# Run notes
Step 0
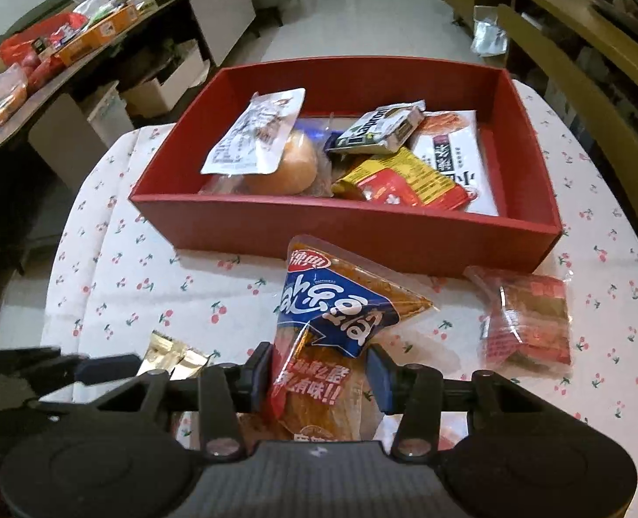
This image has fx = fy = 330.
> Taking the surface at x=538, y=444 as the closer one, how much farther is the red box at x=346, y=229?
0.142 m.
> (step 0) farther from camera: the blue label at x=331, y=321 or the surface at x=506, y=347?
The surface at x=506, y=347.
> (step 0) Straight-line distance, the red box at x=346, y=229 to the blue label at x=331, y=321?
0.077 m.
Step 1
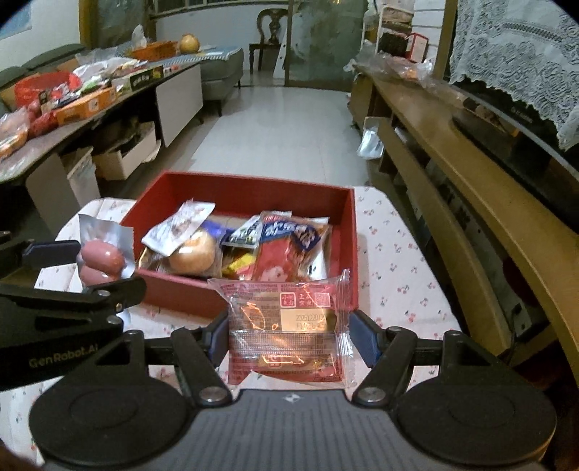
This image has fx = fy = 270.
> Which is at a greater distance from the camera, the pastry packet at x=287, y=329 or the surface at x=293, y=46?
The surface at x=293, y=46.
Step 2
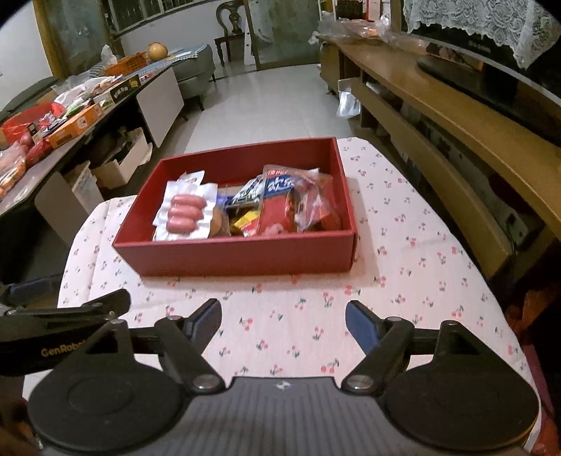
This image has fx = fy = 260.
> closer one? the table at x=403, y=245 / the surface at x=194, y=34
The table at x=403, y=245.
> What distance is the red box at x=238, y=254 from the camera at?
0.271 m.
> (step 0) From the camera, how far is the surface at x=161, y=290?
0.247 m.
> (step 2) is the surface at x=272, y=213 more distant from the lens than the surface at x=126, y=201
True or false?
False.
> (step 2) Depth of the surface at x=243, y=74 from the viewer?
2.118 m.
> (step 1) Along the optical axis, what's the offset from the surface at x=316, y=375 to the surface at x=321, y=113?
1.516 m.
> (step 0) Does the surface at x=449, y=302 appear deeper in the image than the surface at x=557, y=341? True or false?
True.
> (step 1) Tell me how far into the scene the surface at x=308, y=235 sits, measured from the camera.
0.314 m.
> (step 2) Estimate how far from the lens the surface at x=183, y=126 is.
1.390 m.
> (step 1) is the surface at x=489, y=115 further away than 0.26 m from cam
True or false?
True.
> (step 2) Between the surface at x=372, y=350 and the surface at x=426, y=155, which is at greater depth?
The surface at x=426, y=155.
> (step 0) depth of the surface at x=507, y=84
0.218 m.
